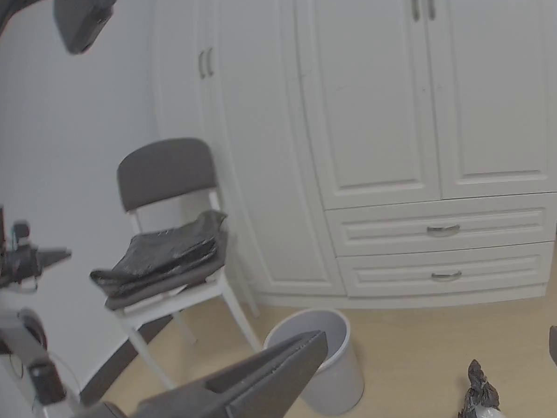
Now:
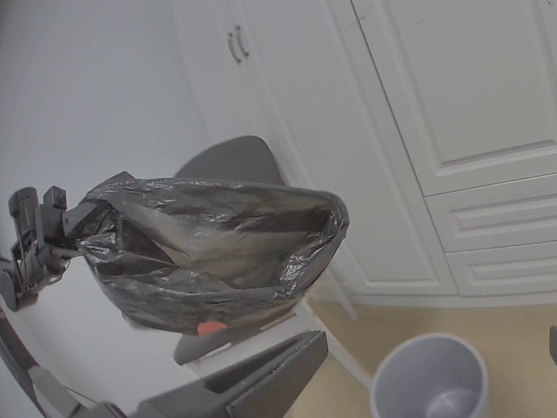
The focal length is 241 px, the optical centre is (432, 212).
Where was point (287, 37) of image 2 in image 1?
[247, 71]
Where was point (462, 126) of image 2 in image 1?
[356, 163]
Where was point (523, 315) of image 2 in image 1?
[398, 315]
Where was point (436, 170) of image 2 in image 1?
[335, 192]
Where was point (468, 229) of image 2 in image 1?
[355, 239]
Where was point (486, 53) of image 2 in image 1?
[378, 116]
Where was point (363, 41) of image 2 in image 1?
[300, 92]
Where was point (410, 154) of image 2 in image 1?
[318, 177]
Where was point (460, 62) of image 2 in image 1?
[360, 120]
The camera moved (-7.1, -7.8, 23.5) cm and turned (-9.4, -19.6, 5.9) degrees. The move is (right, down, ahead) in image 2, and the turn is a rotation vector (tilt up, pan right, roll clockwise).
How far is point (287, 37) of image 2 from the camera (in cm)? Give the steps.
In image 1: (247, 71)
Lens distortion: too large to triangulate
Depth ≈ 47.3 cm
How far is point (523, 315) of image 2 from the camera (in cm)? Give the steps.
In image 1: (398, 315)
Lens distortion: too large to triangulate
Depth ≈ 70.5 cm
